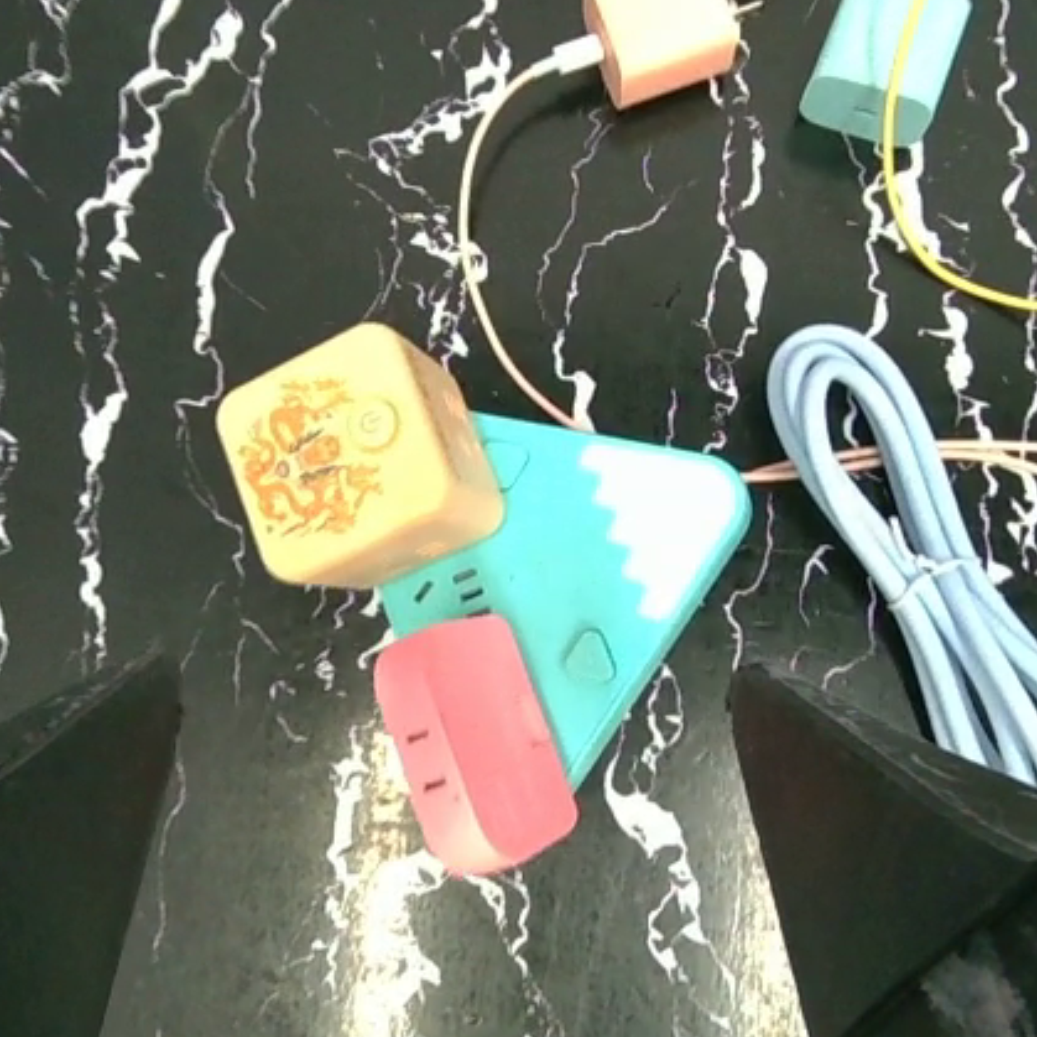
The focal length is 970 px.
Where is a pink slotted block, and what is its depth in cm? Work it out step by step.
Position in the image: (493, 803)
Endpoints: (429, 627), (516, 864)
Size in the image = √((516 − 429)² + (864 − 627)²) = 252 px
Real size ≈ 6.4 cm
Distance from the camera = focal length × real size ÷ size in the image = 970 × 6.4 ÷ 252 = 24.6 cm
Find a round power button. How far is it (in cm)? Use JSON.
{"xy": [372, 421], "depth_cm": 24.8}
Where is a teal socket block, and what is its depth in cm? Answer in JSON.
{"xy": [845, 97], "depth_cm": 32.5}
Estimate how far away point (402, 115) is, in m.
0.362
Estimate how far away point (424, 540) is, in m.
0.264
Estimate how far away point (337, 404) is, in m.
0.252
